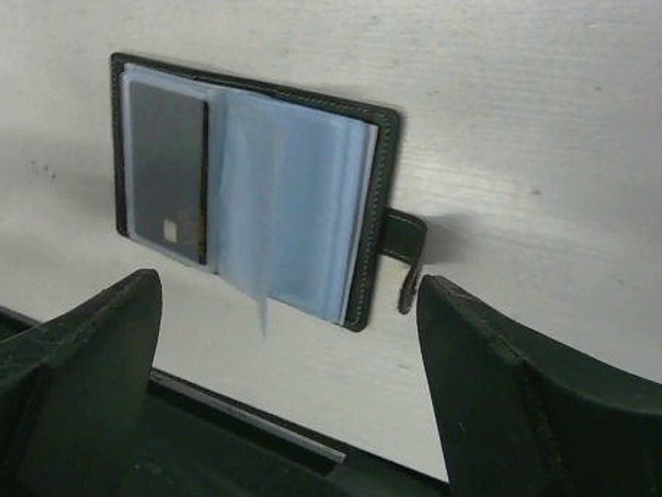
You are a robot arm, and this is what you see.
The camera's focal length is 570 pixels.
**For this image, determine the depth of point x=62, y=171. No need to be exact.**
33 centimeters

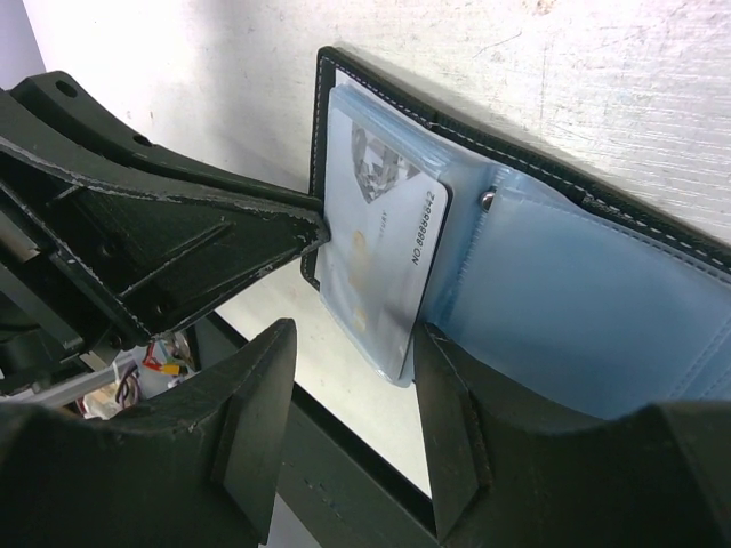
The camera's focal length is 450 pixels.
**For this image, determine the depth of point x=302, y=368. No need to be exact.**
26 centimeters

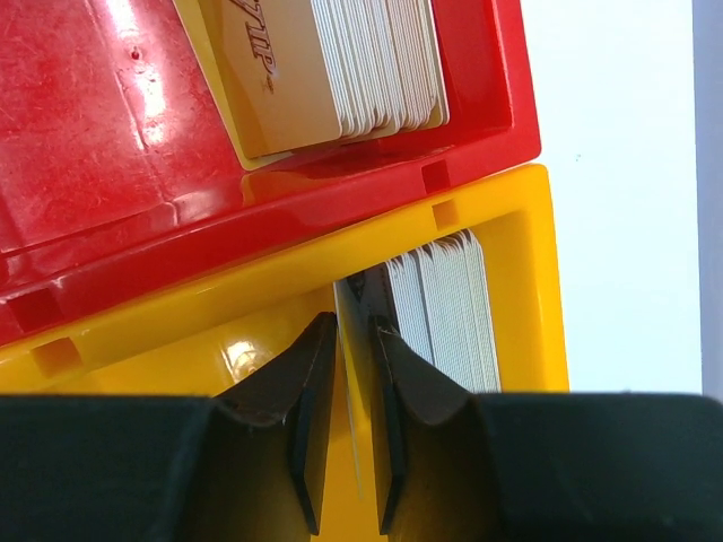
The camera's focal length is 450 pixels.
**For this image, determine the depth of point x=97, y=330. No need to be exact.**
9 centimeters

